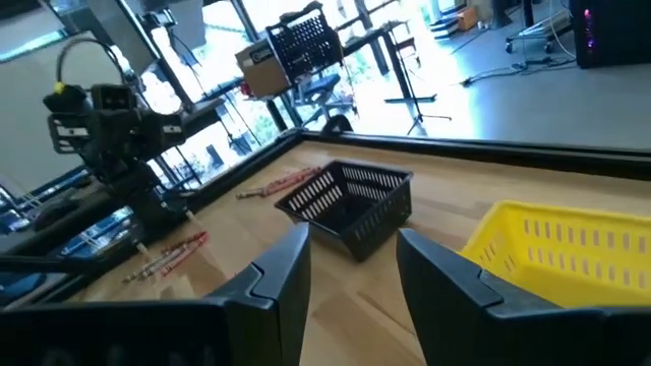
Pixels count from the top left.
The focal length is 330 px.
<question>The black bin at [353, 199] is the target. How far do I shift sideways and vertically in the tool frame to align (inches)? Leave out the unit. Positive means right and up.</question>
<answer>0.7, -5.0</answer>
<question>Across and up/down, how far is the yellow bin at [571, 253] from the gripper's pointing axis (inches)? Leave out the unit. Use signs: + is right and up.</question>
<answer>6.1, -2.7</answer>
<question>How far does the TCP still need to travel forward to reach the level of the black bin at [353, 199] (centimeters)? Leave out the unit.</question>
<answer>32.8</answer>
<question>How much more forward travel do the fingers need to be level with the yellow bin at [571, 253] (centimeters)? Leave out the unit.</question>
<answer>10.0</answer>
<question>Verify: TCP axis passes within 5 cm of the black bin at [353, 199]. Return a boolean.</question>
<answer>false</answer>
